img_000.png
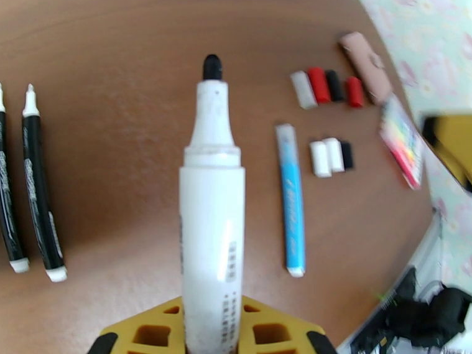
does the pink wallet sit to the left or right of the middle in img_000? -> right
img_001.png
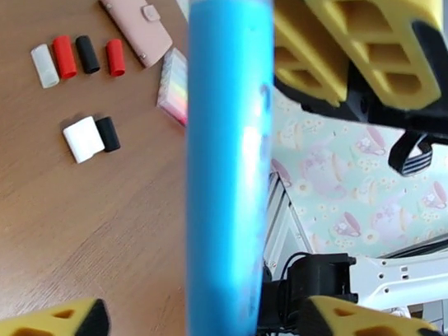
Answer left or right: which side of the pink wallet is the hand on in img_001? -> right
